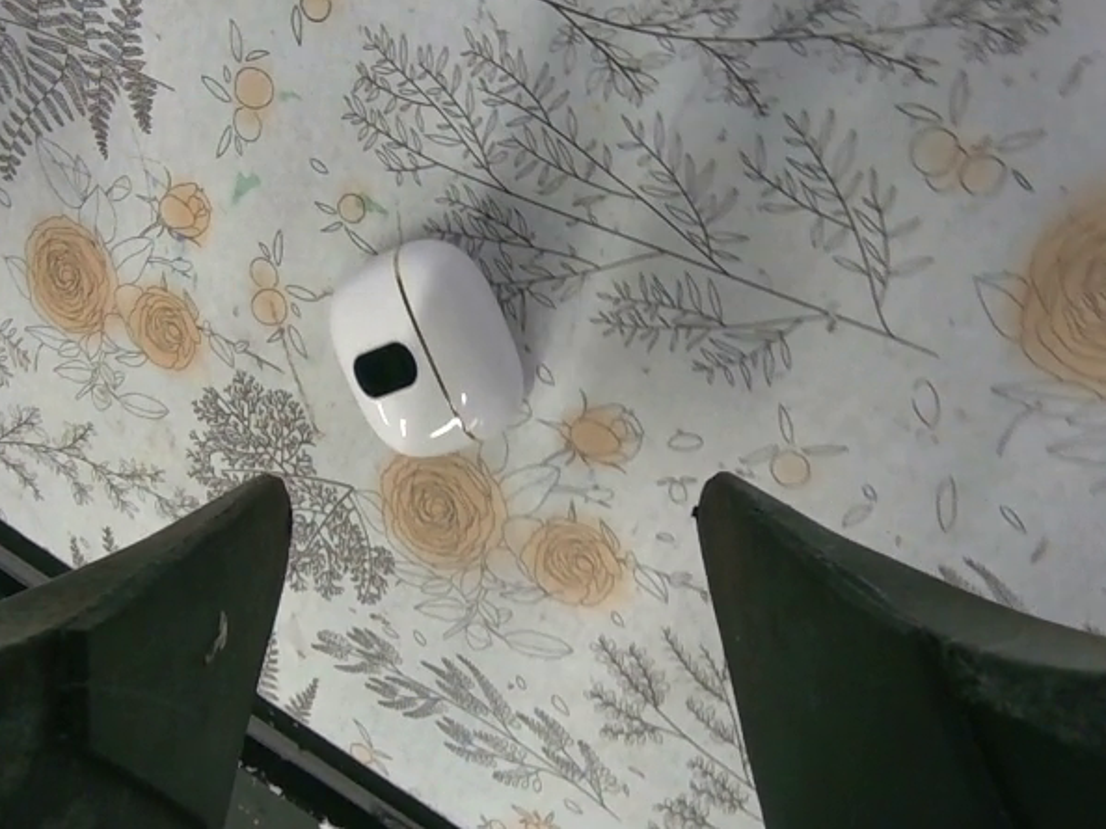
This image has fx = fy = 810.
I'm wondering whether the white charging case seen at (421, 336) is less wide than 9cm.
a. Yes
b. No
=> a.
